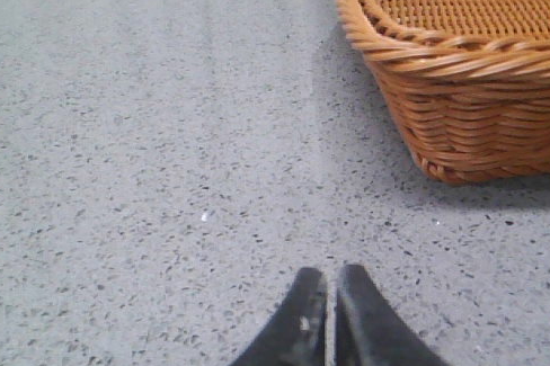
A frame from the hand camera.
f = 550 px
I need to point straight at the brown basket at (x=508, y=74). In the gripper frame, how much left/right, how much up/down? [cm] Move 5.6 centimetres to the right and 4.1 centimetres up.
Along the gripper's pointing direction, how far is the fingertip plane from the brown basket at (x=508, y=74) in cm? It's 7.0 centimetres.
